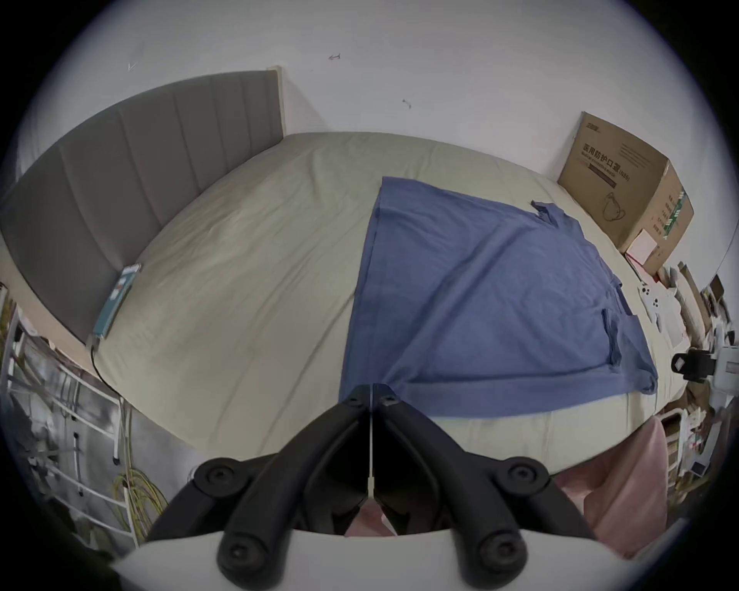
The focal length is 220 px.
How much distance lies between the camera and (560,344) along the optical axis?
22.5 centimetres

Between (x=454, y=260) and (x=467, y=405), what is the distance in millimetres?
202

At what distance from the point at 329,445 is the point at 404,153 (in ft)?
2.54

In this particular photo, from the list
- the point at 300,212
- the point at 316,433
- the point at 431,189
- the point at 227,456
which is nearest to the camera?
the point at 316,433

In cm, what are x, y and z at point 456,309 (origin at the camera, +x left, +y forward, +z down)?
(-10.5, 25.1, 1.6)

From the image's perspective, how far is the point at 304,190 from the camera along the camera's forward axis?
1.374ft

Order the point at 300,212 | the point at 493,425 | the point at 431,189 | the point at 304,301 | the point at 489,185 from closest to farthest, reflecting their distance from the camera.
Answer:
the point at 493,425, the point at 304,301, the point at 300,212, the point at 431,189, the point at 489,185

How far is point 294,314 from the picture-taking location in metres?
0.23

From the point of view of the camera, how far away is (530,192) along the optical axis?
56.3 cm

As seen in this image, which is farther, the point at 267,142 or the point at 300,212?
the point at 267,142

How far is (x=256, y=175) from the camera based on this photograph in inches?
19.23

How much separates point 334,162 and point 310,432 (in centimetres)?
63.7

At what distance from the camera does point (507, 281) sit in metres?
0.29

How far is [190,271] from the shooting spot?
27.0 cm

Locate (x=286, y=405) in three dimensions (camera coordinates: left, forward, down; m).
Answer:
(0.076, 0.175, 0.100)

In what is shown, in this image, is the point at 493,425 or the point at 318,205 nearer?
the point at 493,425

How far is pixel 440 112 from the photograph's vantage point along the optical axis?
734mm

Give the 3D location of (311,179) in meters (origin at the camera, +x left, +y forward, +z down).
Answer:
(0.137, 0.456, -0.276)

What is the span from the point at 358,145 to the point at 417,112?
15.92 inches

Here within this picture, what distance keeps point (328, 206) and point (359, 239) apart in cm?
11.6

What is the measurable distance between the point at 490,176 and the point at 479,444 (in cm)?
74.2

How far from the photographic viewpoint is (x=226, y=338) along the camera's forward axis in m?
0.21

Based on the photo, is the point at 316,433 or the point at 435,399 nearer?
the point at 316,433
